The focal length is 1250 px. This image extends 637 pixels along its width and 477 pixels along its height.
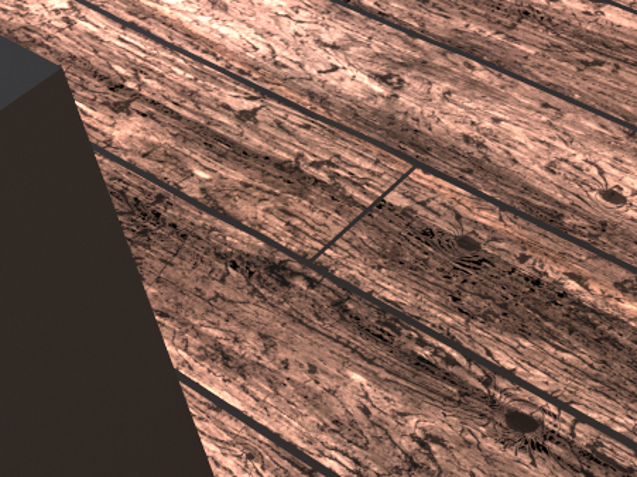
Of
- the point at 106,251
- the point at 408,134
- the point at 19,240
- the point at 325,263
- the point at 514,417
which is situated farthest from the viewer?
the point at 408,134

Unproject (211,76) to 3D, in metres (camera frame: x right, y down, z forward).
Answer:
(-0.14, -0.22, 1.69)

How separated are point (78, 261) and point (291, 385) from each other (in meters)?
0.83

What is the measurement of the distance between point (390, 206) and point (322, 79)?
0.25 meters

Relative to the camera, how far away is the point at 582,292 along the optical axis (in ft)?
4.58

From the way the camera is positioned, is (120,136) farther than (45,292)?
Yes

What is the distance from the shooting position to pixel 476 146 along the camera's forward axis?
5.13ft

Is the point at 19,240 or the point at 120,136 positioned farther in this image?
the point at 120,136

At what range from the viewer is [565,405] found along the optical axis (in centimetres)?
130

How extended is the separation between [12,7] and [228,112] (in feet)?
1.36

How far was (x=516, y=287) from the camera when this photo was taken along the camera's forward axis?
4.63 feet

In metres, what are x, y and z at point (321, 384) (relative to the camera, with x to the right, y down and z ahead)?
(0.00, 0.16, 1.35)

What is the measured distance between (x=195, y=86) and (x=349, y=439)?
597 millimetres

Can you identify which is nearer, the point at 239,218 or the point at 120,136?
the point at 239,218

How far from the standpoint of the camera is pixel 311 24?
1.75 meters

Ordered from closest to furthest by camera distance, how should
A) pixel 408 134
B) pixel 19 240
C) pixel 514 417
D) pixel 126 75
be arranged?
pixel 19 240 < pixel 514 417 < pixel 408 134 < pixel 126 75

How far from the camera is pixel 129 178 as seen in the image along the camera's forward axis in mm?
1578

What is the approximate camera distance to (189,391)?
136 centimetres

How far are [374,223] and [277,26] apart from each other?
1.34 feet

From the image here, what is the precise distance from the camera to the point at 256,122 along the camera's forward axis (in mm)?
1627

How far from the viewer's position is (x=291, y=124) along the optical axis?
162 cm

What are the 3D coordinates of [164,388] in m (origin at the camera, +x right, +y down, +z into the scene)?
(-0.08, 0.08, 0.65)

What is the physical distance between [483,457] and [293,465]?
0.64 feet
